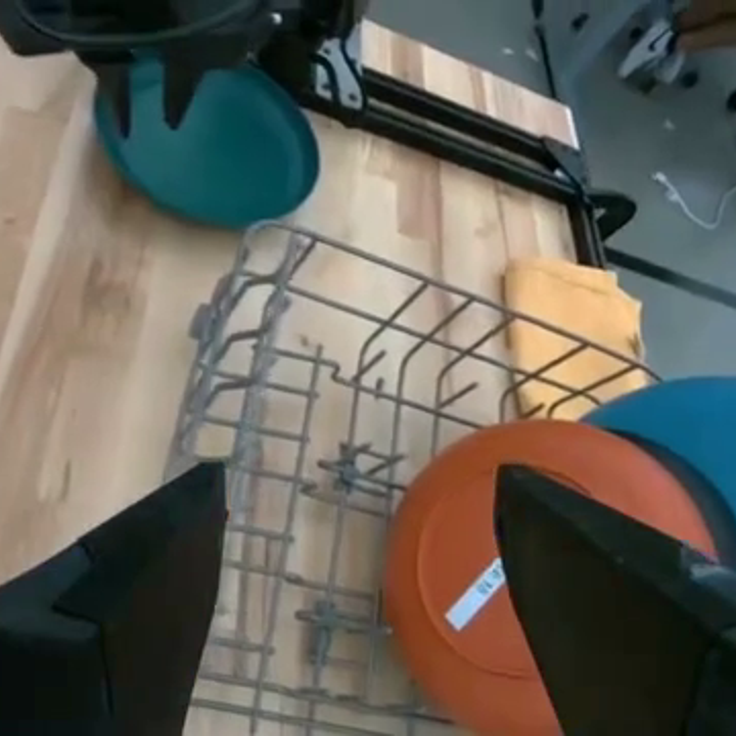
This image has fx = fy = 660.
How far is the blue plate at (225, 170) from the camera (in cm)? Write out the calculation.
Real size ≈ 18.5 cm
Edge pixels: (100, 138), (317, 152)
Size in pixels = √((317 − 100)² + (152 − 138)²) = 217 px
Distance = focal length × real size ÷ size in pixels = 660 × 18.5 ÷ 217 = 56.3 cm
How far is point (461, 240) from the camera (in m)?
0.659
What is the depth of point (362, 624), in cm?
44.0
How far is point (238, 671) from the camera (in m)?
0.404
